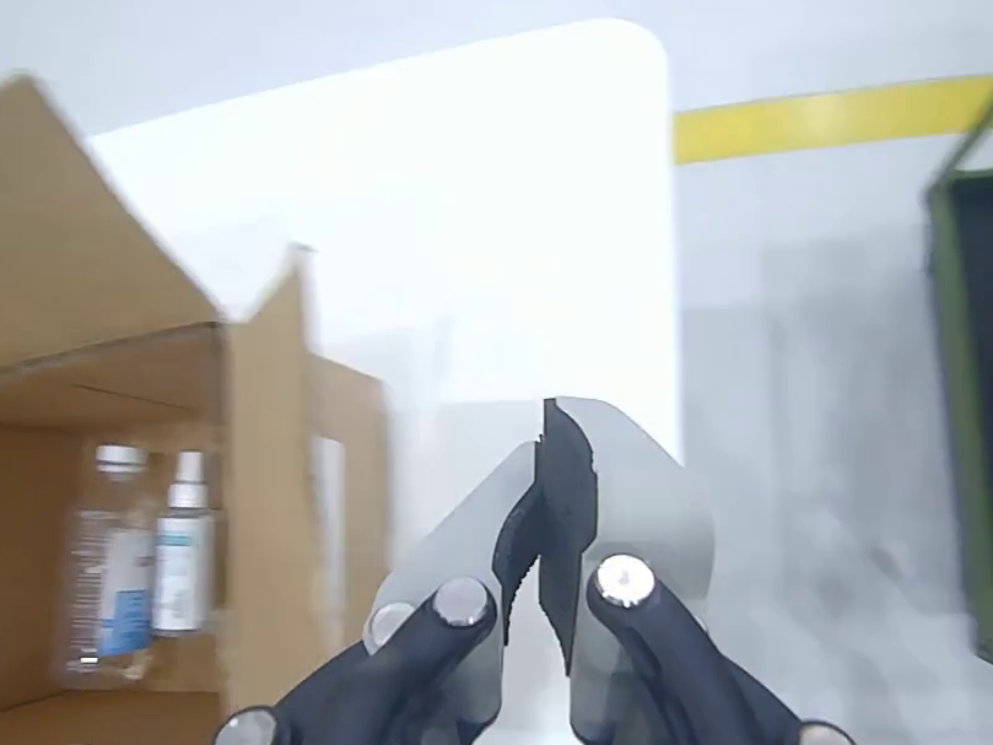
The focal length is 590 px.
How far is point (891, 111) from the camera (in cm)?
95.9
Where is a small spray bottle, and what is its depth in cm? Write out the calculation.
Position in the image: (182, 605)
Edge pixels: (180, 634), (188, 450)
Size in the image = √((188 − 180)² + (634 − 450)²) = 184 px
Real size ≈ 13.7 cm
Distance = focal length × real size ÷ size in the image = 590 × 13.7 ÷ 184 = 43.9 cm
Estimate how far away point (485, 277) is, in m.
0.430
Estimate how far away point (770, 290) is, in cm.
98.3
